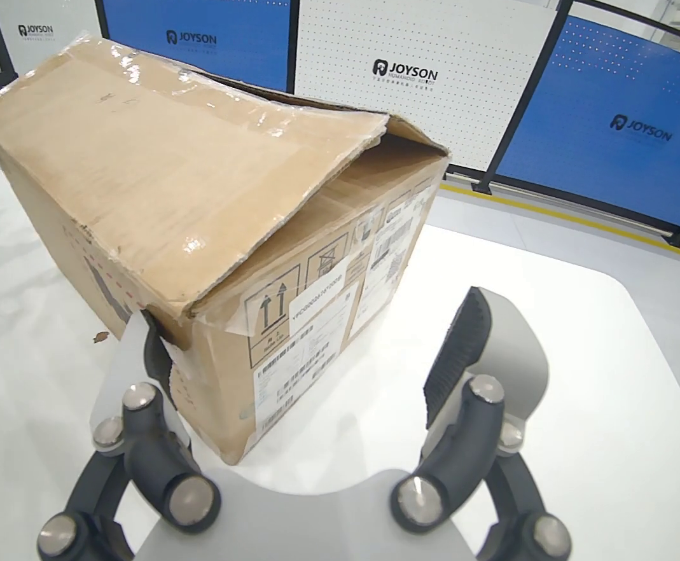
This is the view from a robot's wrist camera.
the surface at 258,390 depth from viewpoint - 0.6 feet.
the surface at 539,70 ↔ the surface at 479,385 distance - 8.2 feet.
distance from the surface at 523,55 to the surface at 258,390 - 8.1 feet.
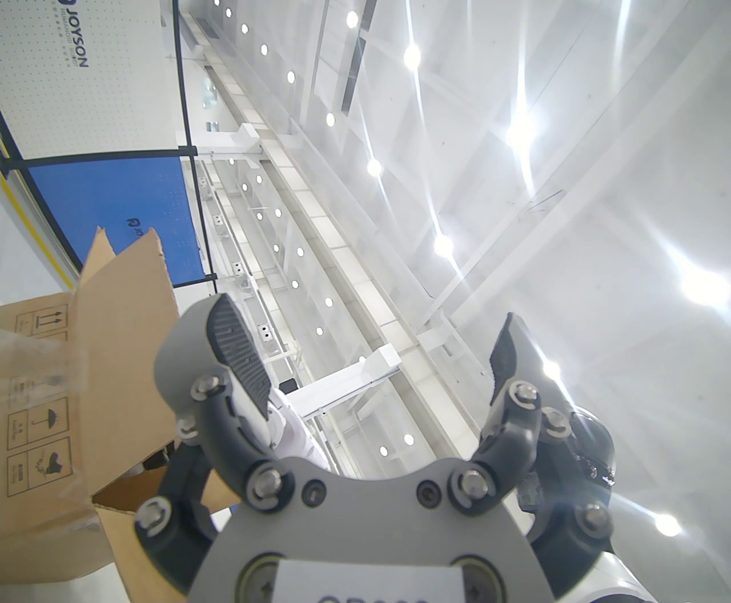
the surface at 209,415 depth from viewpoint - 0.2 feet.
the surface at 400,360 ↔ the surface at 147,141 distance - 12.6 feet.
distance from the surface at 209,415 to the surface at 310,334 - 22.1 feet.
